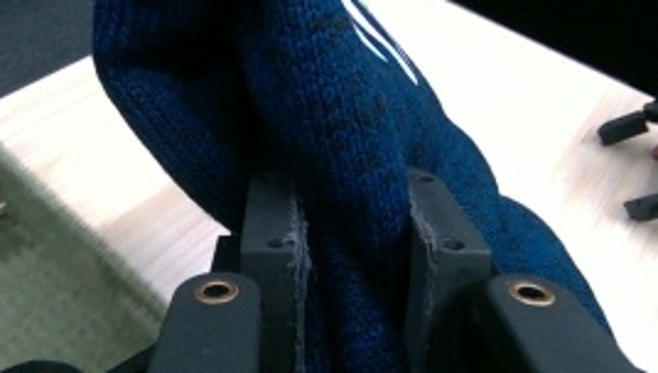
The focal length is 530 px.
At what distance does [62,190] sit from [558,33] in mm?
1431

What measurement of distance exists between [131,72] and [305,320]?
0.054m

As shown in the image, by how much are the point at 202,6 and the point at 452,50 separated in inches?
21.70

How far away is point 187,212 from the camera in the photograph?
16.11 inches

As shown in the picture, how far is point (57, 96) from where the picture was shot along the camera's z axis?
46.9 centimetres

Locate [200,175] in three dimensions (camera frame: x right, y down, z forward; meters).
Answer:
(-0.026, -0.002, 0.105)

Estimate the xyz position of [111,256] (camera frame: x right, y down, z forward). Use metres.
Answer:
(-0.102, 0.033, 0.244)

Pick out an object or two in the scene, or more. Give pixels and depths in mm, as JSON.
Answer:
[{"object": "blue knit", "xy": [315, 126], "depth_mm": 86}]

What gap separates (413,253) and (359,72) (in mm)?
31

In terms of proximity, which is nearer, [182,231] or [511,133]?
[182,231]

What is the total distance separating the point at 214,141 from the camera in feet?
0.348

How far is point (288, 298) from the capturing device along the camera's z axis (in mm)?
80

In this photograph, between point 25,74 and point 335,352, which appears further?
point 25,74

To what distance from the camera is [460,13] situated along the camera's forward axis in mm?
661

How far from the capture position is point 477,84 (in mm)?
571

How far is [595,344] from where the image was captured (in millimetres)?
64

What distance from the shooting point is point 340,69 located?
0.280 ft

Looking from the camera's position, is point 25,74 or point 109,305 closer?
point 109,305
